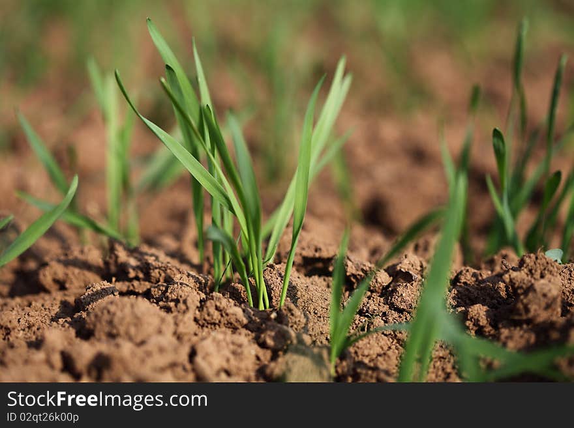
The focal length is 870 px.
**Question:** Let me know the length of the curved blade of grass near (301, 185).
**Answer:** 3.7 inches.

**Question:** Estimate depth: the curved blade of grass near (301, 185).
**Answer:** 13.9 inches.

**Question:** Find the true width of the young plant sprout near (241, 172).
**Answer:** 3.0 inches.

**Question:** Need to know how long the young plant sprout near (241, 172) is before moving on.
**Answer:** 5.0 inches.

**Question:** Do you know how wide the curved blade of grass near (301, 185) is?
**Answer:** 0.2 inches.

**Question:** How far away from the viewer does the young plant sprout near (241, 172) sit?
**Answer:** 13.2 inches.

